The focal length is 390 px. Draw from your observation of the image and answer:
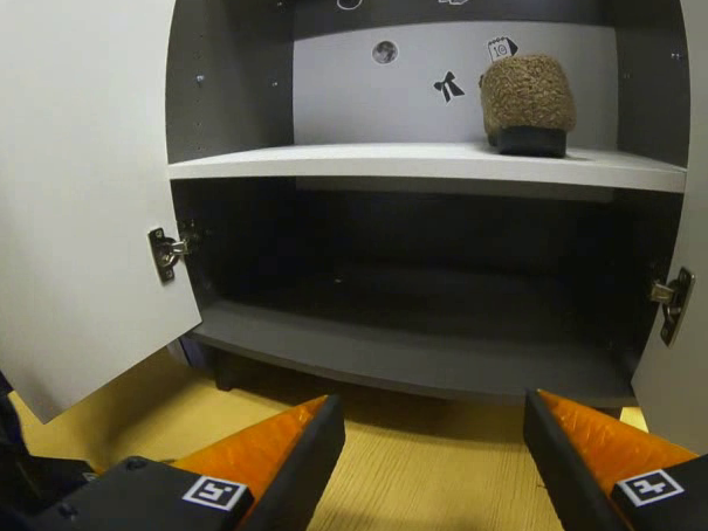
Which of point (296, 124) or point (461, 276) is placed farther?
point (296, 124)

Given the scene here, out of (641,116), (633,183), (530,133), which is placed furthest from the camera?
(641,116)

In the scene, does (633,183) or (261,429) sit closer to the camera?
(261,429)

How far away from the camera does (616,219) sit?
0.367 m

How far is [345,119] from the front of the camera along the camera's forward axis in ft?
1.761

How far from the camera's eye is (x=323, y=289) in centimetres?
49.2

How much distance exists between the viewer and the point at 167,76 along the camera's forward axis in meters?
0.327

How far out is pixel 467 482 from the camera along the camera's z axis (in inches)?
11.89

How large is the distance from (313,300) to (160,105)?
318mm

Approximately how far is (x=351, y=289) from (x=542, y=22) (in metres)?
0.497

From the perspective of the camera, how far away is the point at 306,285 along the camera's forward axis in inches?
19.86

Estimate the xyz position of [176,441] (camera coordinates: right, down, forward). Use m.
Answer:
(-0.236, 0.250, 0.379)

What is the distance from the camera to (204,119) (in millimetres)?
403

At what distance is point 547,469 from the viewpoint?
0.319 ft

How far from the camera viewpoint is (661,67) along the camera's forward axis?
20.3 centimetres

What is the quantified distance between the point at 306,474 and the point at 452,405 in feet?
1.185

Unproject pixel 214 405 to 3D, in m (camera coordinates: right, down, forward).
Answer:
(-0.198, 0.215, 0.451)

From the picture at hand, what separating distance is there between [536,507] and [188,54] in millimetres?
658

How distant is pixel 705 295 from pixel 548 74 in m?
0.199

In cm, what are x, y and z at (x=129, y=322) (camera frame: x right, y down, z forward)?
(-23.9, 7.0, 33.4)

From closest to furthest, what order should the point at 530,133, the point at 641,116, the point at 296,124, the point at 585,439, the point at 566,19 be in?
the point at 585,439
the point at 530,133
the point at 641,116
the point at 566,19
the point at 296,124

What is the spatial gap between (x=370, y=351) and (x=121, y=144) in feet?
1.114

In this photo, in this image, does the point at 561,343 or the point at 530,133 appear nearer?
the point at 530,133
